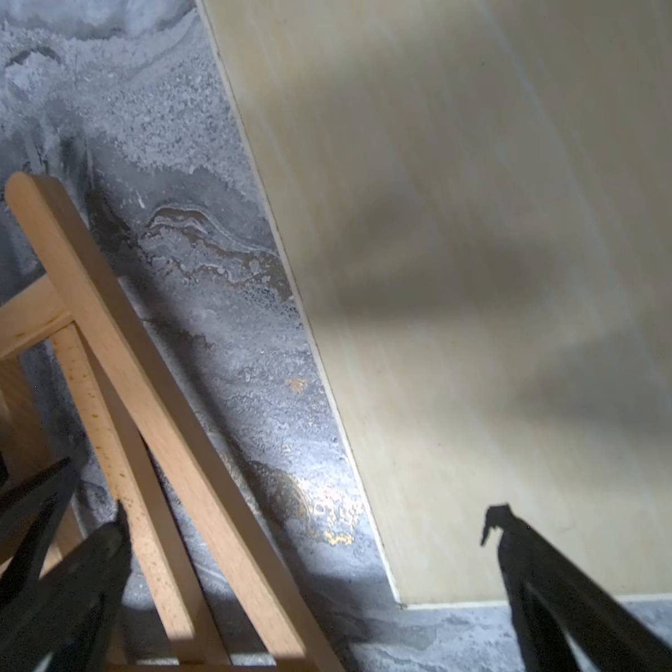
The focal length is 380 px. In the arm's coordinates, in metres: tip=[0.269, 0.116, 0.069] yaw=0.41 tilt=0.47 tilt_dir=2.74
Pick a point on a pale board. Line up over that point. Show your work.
Pale board: pixel (553, 232)
Where the gripper would land: (368, 444)
Gap right in the image: about 0.059 m
Gap up in the image: about 0.076 m
Image right, in the arm's axes = (cos(yaw), sin(yaw)) = (cos(0.41), sin(0.41)) = (0.917, 0.399)
Image up, in the arm's axes = (-sin(yaw), cos(yaw)) = (-0.399, 0.917)
Move = gap right * image right + gap up * image up = 0.059 * (0.917, 0.399) + 0.076 * (-0.399, 0.917) = (0.024, 0.093) m
New position = tip + move = (0.269, 0.116) + (0.024, 0.093) = (0.293, 0.209) m
Length of the move = sqrt(0.024^2 + 0.093^2) = 0.096 m
Lined up already (within 0.02 m)? 0.096 >= 0.02, so no
